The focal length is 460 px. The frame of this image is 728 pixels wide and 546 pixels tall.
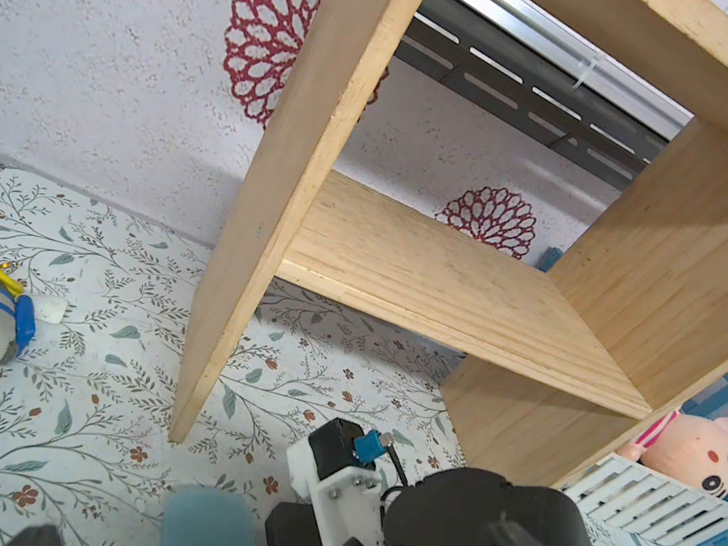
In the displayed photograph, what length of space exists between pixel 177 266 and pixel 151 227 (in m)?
0.080

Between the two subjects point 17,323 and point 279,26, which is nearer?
point 17,323

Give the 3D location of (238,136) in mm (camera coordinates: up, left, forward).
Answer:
(179, 179, 621)

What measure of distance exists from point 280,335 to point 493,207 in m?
0.380

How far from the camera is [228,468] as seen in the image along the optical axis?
402 mm

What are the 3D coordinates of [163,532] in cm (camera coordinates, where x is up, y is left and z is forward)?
(-19.1, 15.8, 32.9)

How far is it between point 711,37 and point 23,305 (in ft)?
1.645

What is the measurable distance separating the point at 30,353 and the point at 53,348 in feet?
0.066

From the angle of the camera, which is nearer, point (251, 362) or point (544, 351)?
point (544, 351)

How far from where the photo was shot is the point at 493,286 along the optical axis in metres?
0.497

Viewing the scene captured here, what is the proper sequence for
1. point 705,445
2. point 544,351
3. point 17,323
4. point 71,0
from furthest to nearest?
point 705,445, point 71,0, point 544,351, point 17,323

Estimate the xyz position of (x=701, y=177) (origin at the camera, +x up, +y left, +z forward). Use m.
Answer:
(0.082, -0.307, 0.495)

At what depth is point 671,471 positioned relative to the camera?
27.86 inches

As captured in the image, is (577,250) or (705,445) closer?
(577,250)

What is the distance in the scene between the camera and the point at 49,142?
0.566 meters

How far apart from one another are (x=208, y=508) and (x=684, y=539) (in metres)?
0.669

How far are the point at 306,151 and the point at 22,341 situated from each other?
295mm

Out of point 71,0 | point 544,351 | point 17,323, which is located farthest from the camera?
point 71,0

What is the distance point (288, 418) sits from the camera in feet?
1.604

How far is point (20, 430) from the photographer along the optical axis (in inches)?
12.48

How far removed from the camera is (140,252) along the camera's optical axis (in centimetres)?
53.7

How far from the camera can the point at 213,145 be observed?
0.621 meters

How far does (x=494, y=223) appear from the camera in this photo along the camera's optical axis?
75.5 centimetres
